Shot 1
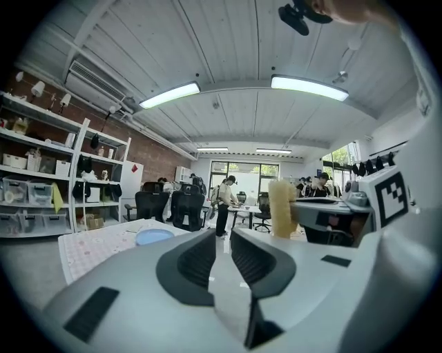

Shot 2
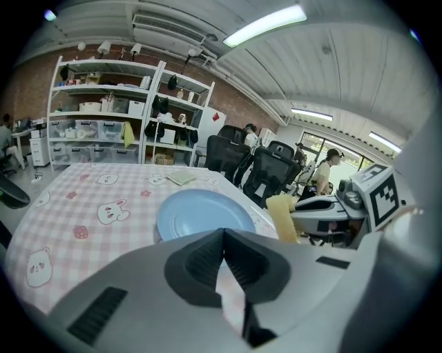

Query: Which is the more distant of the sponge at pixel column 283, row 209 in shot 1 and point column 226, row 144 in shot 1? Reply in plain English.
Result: From the camera's viewpoint, the farther of the sponge at pixel column 283, row 209 in shot 1 and point column 226, row 144 in shot 1 is point column 226, row 144 in shot 1.
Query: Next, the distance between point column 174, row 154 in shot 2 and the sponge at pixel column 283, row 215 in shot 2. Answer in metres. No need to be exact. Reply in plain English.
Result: distance from point column 174, row 154 in shot 2 to the sponge at pixel column 283, row 215 in shot 2 is roughly 2.5 m
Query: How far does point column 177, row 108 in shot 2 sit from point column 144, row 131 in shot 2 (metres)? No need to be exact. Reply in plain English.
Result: As the crow flies, point column 144, row 131 in shot 2 to point column 177, row 108 in shot 2 is 1.0 m.
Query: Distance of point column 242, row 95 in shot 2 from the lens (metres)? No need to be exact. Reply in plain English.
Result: The estimated depth of point column 242, row 95 in shot 2 from the camera is 2.6 m.
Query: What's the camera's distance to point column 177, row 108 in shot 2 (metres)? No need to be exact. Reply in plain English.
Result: The picture puts point column 177, row 108 in shot 2 at a depth of 1.9 m.
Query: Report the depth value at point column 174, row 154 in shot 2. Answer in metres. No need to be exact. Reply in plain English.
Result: Point column 174, row 154 in shot 2 has a depth from the camera of 2.3 m.
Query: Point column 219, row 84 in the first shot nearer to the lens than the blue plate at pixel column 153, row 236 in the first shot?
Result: no
